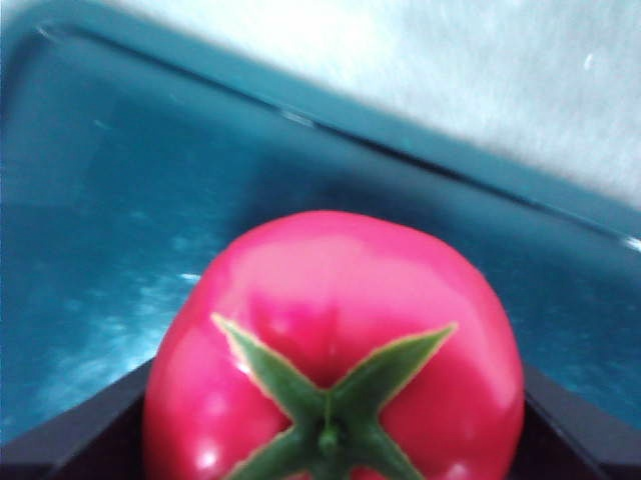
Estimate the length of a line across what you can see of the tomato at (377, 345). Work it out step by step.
True size ≈ 6.4 cm
Opposite edges: (160, 345), (515, 345)
Size in pixels = 515 - 160 = 355 px
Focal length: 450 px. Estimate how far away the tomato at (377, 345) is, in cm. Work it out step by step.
Depth = focal length · true size / size in pixels = 450 · 6.4 / 355 = 8.1 cm
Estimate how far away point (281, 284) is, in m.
0.08
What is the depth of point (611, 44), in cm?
14.2
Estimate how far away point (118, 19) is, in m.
0.14
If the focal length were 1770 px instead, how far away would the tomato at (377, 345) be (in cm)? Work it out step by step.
Depth = focal length · true size / size in pixels = 1770 · 6.4 / 355 = 31.9 cm
